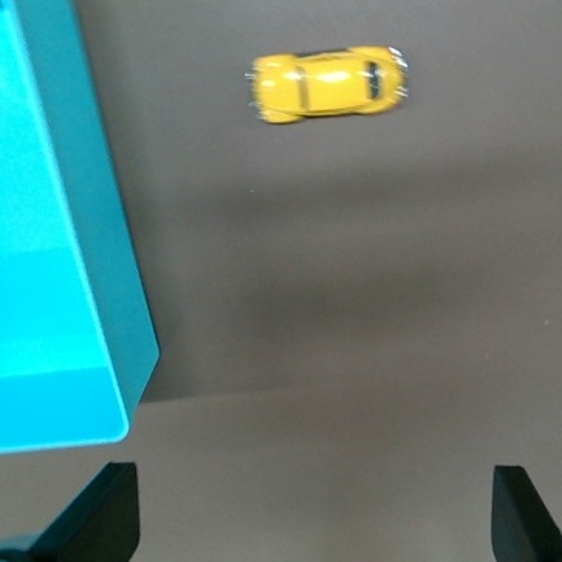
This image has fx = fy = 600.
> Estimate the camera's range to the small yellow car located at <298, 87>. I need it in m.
0.412
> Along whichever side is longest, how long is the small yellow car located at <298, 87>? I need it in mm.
114
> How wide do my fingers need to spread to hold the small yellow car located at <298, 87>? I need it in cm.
4.5
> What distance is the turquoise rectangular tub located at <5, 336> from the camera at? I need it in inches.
20.2
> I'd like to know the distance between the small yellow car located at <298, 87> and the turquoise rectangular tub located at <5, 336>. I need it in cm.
33.7
